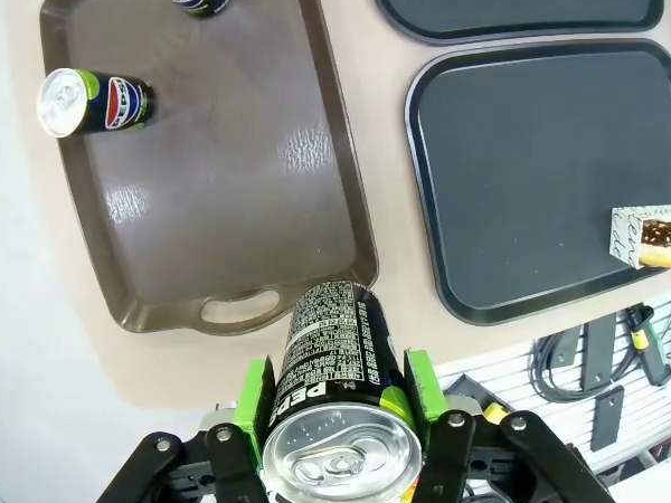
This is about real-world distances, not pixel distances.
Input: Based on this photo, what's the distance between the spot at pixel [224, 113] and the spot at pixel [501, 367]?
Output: 53.5 cm
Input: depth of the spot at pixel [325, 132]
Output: 35.0 cm
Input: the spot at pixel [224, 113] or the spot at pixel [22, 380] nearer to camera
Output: the spot at pixel [224, 113]
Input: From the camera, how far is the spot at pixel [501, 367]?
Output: 58.8 cm
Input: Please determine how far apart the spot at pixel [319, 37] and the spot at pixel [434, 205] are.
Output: 18.4 cm
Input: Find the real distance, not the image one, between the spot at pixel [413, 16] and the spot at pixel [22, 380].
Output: 72.3 cm
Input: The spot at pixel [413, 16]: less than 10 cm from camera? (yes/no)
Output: no
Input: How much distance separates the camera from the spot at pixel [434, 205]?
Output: 36.6 cm
